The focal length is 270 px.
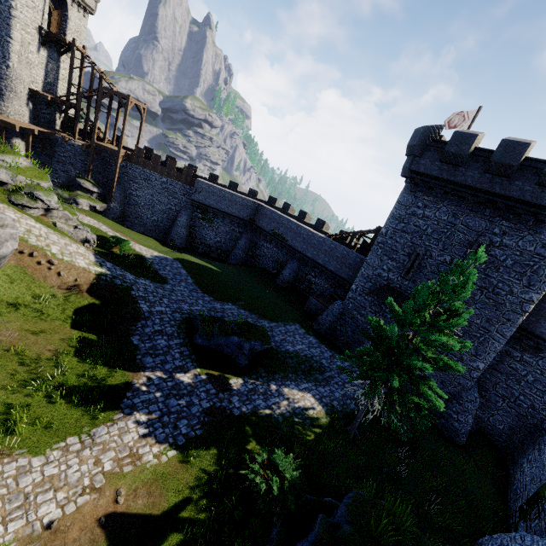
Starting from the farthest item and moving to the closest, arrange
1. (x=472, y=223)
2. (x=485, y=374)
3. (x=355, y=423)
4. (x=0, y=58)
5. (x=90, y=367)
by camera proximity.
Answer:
(x=0, y=58) > (x=485, y=374) > (x=472, y=223) > (x=355, y=423) > (x=90, y=367)

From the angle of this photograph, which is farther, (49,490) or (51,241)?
(51,241)

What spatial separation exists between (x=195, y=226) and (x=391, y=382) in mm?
30508

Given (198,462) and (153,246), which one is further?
(153,246)

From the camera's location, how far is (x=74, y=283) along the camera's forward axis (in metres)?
14.6

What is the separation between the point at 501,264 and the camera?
16062mm

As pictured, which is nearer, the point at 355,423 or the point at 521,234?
the point at 355,423

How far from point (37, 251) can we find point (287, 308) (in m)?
18.0

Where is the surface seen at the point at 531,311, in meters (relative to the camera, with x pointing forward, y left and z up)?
(16.97, -16.04, -2.41)

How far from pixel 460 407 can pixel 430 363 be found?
9.06m

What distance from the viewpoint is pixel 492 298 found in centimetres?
1631

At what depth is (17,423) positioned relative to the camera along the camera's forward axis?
9.21 meters

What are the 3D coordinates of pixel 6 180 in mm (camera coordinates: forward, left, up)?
(16500, 16113, 5595)

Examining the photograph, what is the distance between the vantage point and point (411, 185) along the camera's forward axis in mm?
19312

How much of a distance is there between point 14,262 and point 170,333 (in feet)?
26.3

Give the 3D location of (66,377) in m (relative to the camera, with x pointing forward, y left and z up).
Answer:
(11.26, 8.53, -4.31)

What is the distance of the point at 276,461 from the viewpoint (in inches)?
393

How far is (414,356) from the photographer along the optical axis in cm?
1101

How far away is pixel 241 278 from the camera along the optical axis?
27.9 metres

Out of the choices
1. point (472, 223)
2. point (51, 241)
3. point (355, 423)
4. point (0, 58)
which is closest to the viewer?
point (355, 423)

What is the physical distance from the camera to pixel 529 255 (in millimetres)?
15258

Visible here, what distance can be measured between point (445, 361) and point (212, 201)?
2965cm

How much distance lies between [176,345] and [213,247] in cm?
2267
